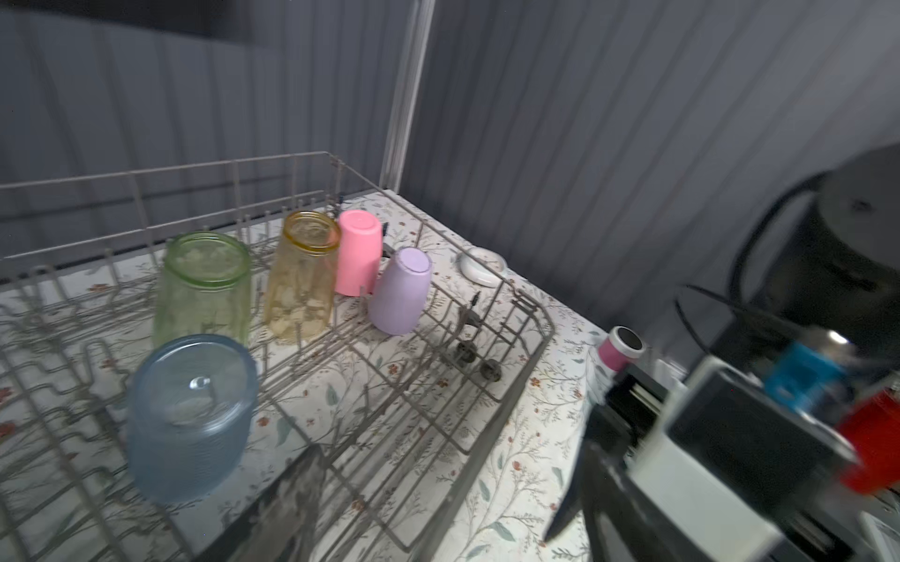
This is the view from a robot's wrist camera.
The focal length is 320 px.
Prompt: Not the length, the width: how wide is the lilac cup, in centimetres? A rough figure will do. Answer in JSON.
Response: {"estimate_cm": 7}

Prompt: what length is the lilac cup
In centimetres, please. A rough figure will do. Answer in JSON.
Response: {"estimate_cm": 12}

